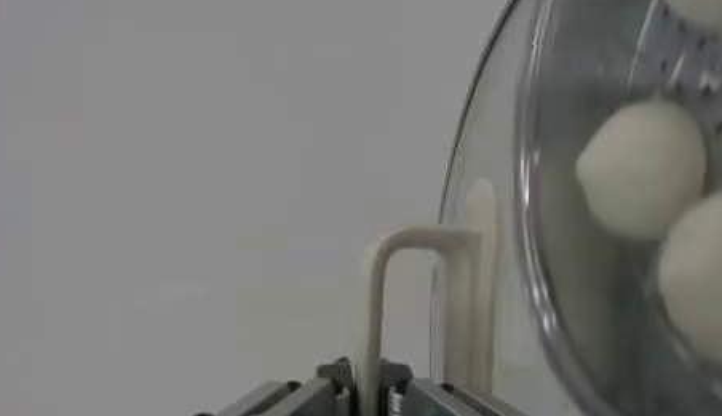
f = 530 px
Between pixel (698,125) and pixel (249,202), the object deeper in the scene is pixel (249,202).
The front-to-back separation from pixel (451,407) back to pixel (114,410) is 35.9 cm.
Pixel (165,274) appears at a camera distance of 53.7 cm.
